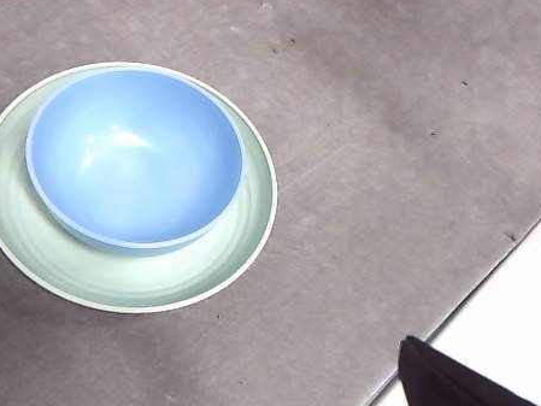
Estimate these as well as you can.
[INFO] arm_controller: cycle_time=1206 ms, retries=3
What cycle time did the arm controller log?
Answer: 1206 ms
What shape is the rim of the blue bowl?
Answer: The rim of the blue bowl is round.
Where does the bowl at (135, 159) sit, left or right, with respect to the gripper?
Answer: left
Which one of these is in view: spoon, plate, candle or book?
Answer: Plate
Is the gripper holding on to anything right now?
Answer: No, the gripper doesn't appear to be holding anything.
